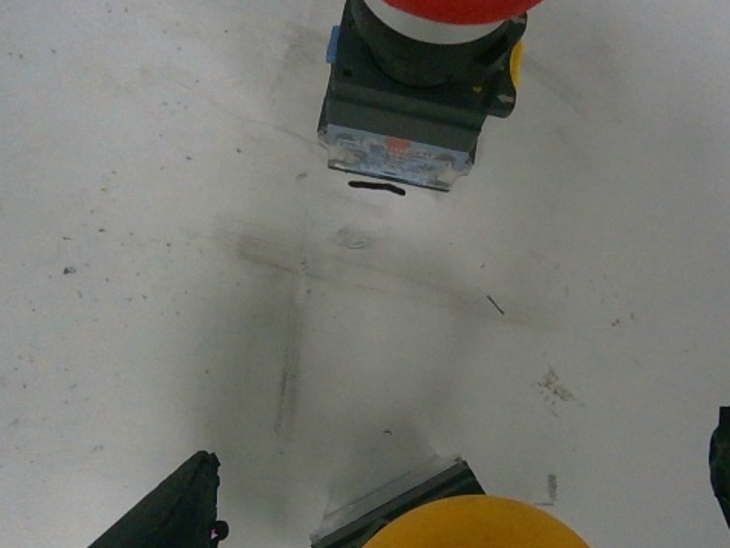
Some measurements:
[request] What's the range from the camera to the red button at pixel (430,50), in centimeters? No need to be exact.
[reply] Close to 10 cm.
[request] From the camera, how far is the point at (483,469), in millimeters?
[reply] It's about 143 mm away.
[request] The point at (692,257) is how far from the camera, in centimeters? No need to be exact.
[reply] About 16 cm.
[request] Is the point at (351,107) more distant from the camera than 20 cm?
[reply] No
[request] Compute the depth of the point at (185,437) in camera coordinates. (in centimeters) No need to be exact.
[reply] 14 cm from the camera.
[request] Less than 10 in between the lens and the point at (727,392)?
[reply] Yes
